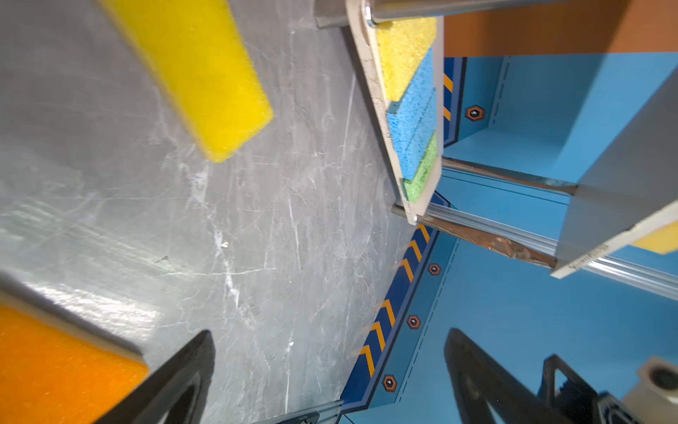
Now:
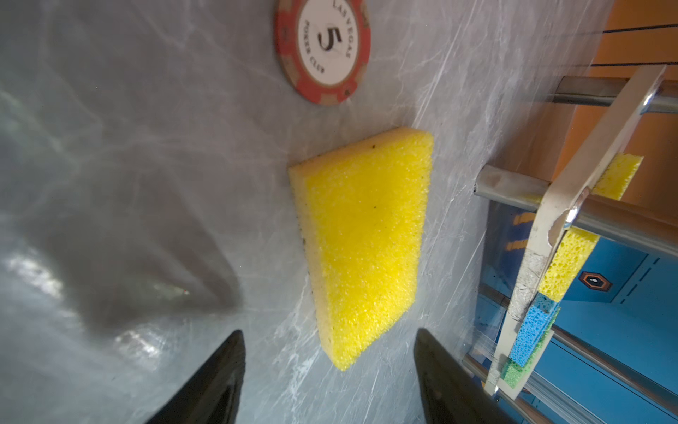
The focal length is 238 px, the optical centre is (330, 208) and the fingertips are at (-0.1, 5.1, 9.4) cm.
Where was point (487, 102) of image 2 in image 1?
out of view
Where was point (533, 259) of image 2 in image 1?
[367, 67]
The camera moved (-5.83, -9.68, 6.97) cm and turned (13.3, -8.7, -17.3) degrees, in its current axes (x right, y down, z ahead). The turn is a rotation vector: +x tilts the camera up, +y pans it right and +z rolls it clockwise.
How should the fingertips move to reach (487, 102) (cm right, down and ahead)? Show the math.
Same point in image 1: out of view, so can't triangulate
Depth ~ 17.5 cm
Right of the camera ~ 11.6 cm
Down from the camera ~ -7.3 cm
From the fingertips = (right, down, depth) - fingertips = (11.6, -7.3, 17.5) - (-0.1, 5.1, 9.4) = (11.7, -12.4, 8.1) cm
Between the fingers? no
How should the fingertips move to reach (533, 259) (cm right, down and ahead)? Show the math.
Same point in image 1: (367, 67)
Lens distortion: small, but non-square pixels can throw off triangulation
Depth ~ 19.8 cm
Right of the camera ~ 16.9 cm
Down from the camera ~ 4.0 cm
From the fingertips = (right, down, depth) - fingertips = (16.9, 4.0, 19.8) - (-0.1, 5.1, 9.4) = (17.0, -1.1, 10.4) cm
Between the fingers? no
